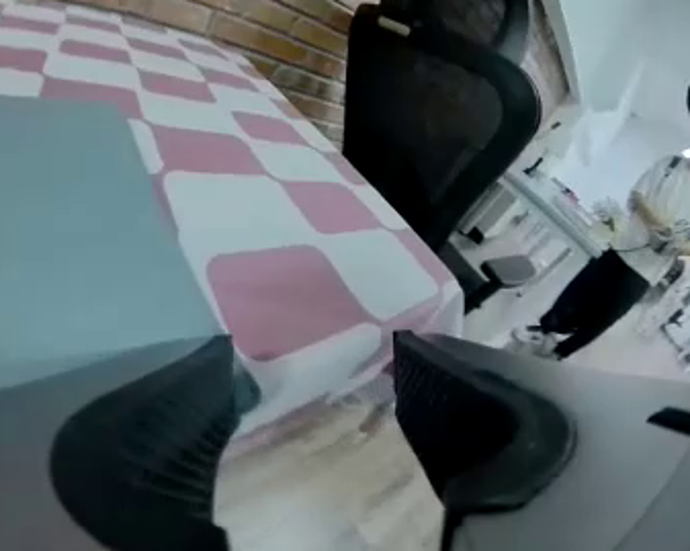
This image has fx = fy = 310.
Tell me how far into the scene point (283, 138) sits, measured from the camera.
296 millimetres

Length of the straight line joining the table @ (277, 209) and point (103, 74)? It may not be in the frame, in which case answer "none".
224 millimetres

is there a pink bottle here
no

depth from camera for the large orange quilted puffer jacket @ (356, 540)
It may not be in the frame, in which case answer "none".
none

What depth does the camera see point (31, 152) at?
110 millimetres

